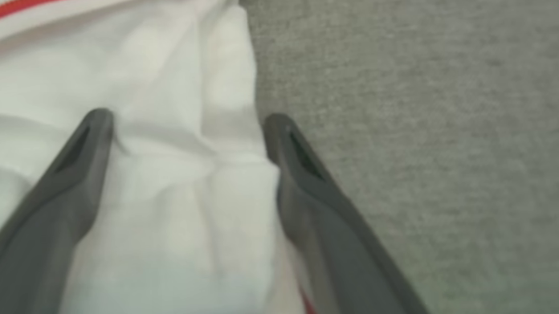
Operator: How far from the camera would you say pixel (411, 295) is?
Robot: about 2.8 inches
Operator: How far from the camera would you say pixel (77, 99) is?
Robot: about 3.5 inches
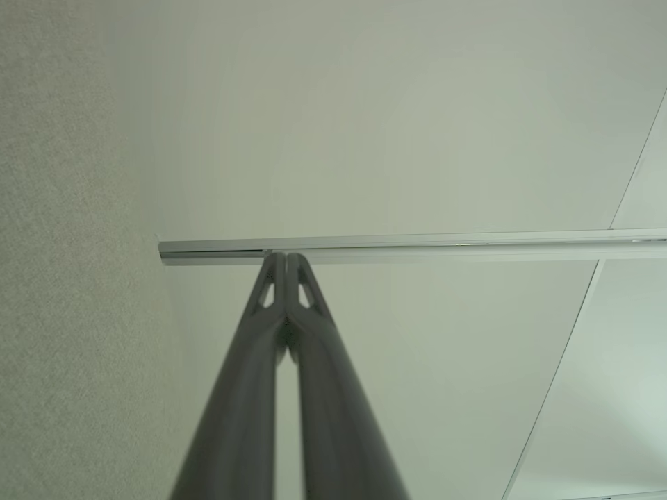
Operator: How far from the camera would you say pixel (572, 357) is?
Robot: about 33.1 inches
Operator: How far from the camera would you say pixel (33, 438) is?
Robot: about 7.0 inches
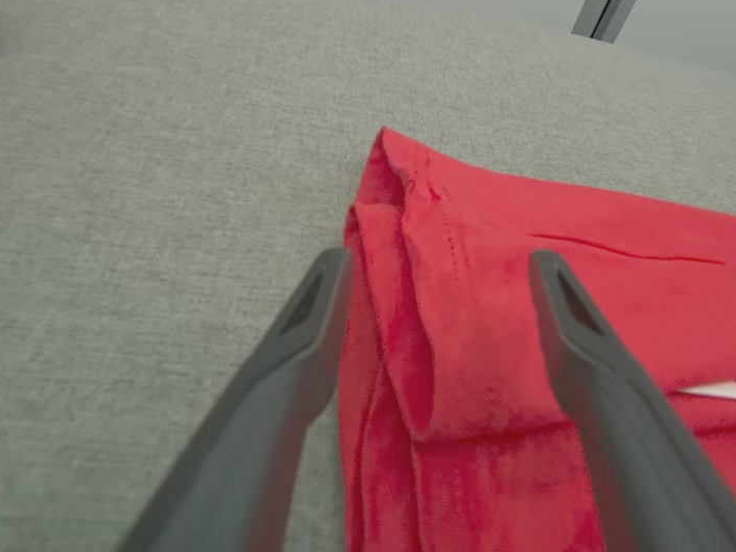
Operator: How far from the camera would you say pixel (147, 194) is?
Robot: about 6.6 inches
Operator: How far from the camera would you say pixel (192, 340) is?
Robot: about 5.5 inches
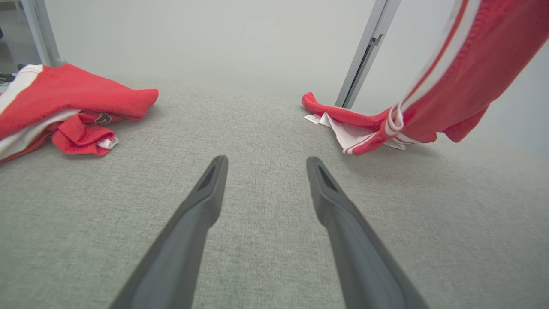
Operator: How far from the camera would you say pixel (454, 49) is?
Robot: about 5.6 inches
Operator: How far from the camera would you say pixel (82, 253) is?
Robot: about 5.5 inches
